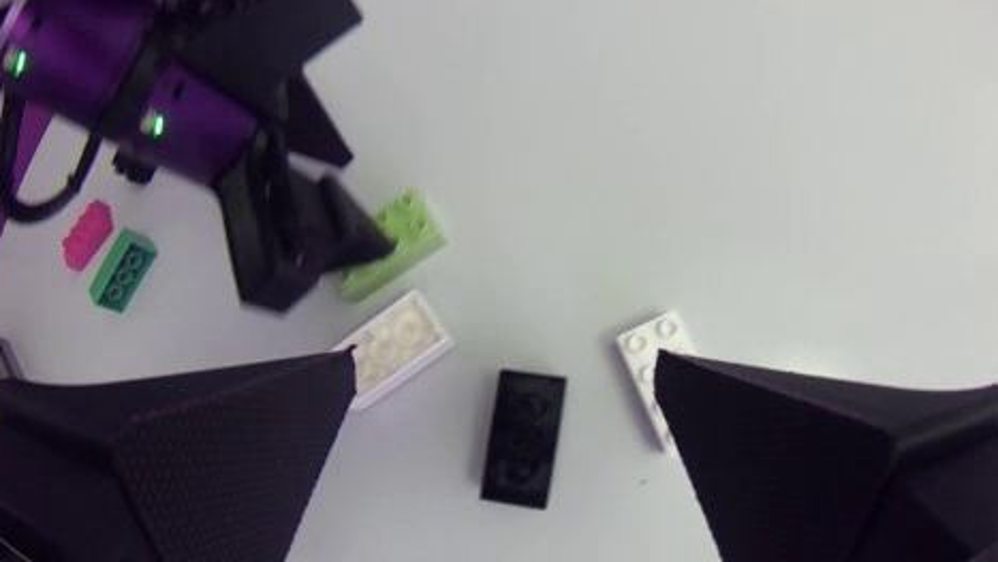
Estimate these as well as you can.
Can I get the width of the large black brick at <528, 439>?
about 1.2 inches
